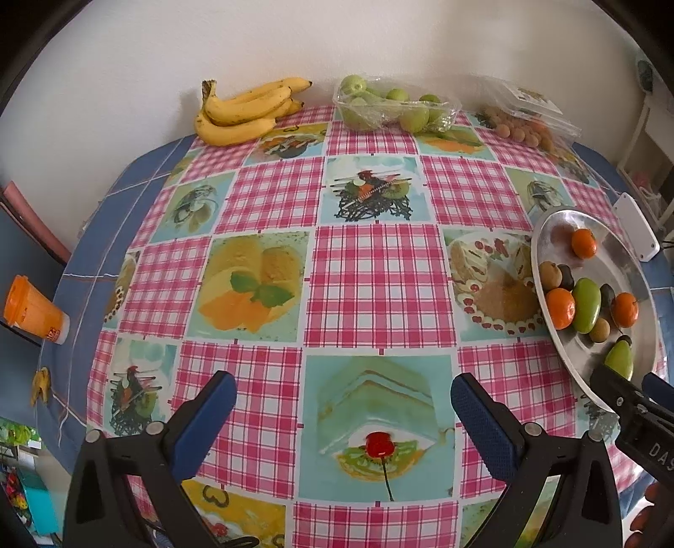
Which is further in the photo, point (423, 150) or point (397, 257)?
point (423, 150)

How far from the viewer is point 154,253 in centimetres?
27.1

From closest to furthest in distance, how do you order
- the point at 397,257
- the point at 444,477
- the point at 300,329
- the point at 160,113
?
1. the point at 444,477
2. the point at 300,329
3. the point at 397,257
4. the point at 160,113

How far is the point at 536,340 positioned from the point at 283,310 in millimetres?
228

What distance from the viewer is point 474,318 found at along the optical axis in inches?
7.78

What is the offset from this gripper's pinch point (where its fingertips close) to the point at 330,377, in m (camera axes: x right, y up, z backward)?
(-0.008, -0.027, -0.058)

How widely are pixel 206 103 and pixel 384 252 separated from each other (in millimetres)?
428

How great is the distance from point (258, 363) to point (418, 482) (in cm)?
15.6

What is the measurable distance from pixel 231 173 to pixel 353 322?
0.281 meters

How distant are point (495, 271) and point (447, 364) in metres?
0.104

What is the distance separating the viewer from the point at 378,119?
0.974 feet

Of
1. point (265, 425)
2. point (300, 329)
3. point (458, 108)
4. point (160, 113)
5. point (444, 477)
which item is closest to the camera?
point (444, 477)

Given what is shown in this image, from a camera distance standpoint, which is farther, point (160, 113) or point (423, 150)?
point (160, 113)

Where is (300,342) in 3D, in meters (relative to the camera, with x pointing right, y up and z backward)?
(-0.033, -0.037, -0.204)

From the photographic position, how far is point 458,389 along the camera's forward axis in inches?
3.92

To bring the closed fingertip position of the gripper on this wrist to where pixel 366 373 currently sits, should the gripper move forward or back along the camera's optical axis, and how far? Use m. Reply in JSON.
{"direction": "forward", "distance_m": 0.057}

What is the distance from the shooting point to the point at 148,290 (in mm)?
247

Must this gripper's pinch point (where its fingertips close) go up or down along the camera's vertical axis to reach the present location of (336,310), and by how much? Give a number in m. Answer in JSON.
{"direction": "up", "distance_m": 0.023}

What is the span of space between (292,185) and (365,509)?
33.2 centimetres

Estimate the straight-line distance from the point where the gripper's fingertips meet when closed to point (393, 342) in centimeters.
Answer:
7.8

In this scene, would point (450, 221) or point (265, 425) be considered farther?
point (450, 221)

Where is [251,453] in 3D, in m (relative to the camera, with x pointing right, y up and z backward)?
(-0.070, -0.122, -0.165)

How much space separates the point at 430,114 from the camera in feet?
0.916

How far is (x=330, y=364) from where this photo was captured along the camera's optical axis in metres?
0.193

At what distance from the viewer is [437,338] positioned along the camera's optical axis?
0.637 ft

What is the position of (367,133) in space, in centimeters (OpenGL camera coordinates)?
(3.8, 24.2, -32.8)

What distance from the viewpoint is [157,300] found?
23.8 centimetres
